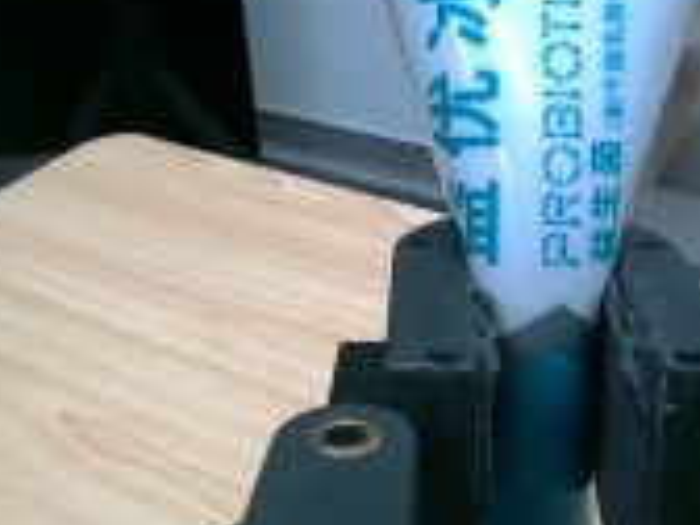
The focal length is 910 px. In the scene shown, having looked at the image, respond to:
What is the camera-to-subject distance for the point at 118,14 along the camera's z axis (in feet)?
4.653

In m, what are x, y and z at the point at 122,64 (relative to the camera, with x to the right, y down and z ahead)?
(-0.353, -0.314, 1.469)

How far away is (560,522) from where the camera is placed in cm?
9.3

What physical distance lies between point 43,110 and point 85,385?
135.4 cm

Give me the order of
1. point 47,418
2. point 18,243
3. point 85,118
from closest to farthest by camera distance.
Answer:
point 47,418
point 18,243
point 85,118

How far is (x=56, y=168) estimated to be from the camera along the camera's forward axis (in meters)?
0.510

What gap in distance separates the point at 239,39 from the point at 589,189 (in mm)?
1656

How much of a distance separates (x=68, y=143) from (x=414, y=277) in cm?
149.0

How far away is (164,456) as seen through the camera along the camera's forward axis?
0.325 meters

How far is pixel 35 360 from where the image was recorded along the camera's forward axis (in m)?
0.376

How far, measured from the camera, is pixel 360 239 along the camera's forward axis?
0.425 meters

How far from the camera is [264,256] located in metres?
0.421

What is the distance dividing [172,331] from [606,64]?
0.321m

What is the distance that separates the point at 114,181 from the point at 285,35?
4.161 ft

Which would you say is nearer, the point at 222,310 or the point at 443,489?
the point at 443,489

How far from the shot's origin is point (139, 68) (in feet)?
4.872

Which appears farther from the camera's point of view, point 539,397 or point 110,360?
point 110,360

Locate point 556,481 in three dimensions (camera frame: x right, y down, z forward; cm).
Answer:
(2.1, 2.2, 9.2)

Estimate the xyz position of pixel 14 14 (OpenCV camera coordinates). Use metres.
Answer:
(-0.528, -0.396, 1.493)

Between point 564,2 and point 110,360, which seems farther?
point 110,360

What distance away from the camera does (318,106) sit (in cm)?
175.3

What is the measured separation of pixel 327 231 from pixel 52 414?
148 millimetres

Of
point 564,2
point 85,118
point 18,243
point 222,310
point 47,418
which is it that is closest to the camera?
point 564,2
